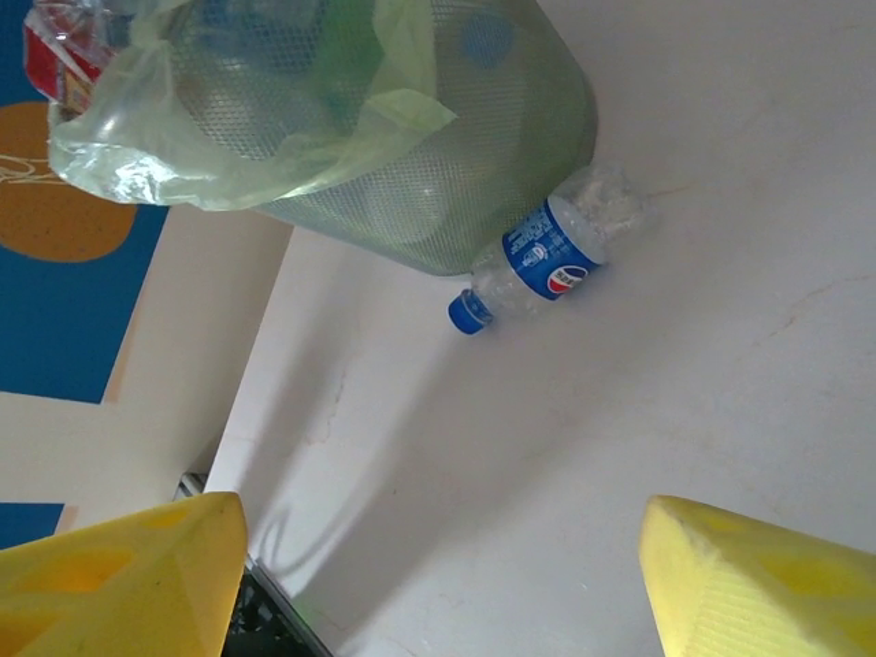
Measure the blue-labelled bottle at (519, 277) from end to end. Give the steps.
Physical size ≈ 15.3 cm
Opposite edges: (459, 329), (629, 185)
Apparent size = sqrt((629 - 459)^2 + (329 - 185)^2) = 223 px
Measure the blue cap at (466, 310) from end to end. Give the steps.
Physical size ≈ 3.0 cm
Opposite edges: (456, 297), (481, 329)
Apparent size = sqrt((481 - 456)^2 + (329 - 297)^2) = 41 px
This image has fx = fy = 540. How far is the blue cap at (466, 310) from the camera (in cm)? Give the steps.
Depth = focal length * physical size / apparent size = 540 * 3.0 / 41 = 39.5 cm
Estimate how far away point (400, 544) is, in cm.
42.8
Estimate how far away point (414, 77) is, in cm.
25.4
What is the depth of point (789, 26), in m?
0.322
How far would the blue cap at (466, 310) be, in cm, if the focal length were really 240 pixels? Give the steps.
Depth = focal length * physical size / apparent size = 240 * 3.0 / 41 = 17.6 cm
